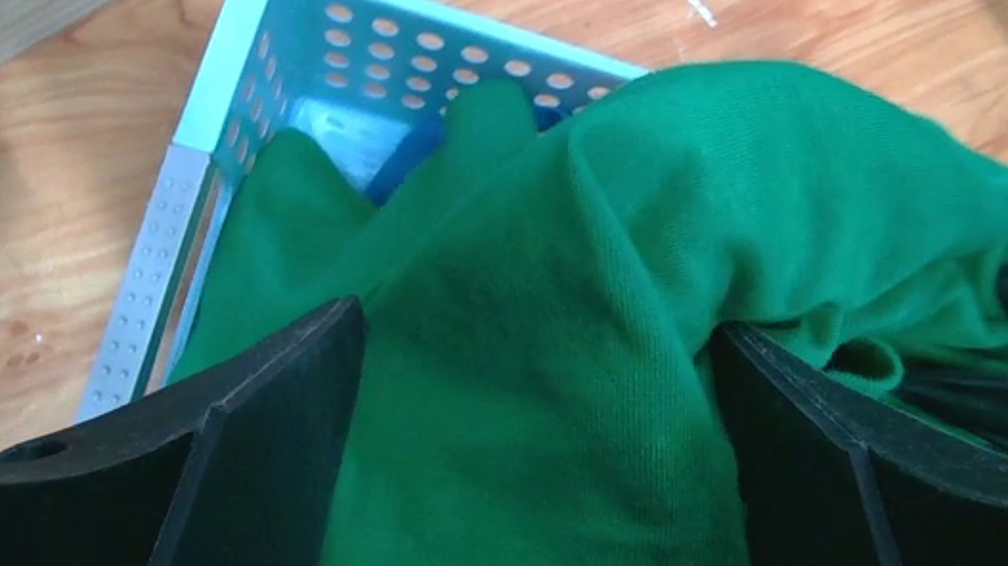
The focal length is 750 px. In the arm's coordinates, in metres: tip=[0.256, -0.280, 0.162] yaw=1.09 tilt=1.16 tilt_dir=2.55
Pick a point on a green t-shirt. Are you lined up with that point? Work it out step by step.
Green t-shirt: pixel (679, 192)
Spot straight below the gripper: (533, 329)
Gap right in the image ≈ 0.013 m
Gap up in the image ≈ 0.017 m
Image right, in the arm's axes = (cos(yaw), sin(yaw)) = (cos(1.09), sin(1.09)) = (0.462, 0.887)
Image up, in the arm's axes = (-sin(yaw), cos(yaw)) = (-0.887, 0.462)
Move = gap right × image right + gap up × image up = 0.013 × (0.462, 0.887) + 0.017 × (-0.887, 0.462) = (-0.009, 0.019) m
New position = tip + move = (0.256, -0.280) + (-0.009, 0.019) = (0.247, -0.261) m
Distance to move = √((-0.009)² + 0.019²) = 0.021 m
Lined up (within 0.02 m)? 0.021 ≥ 0.02, so no
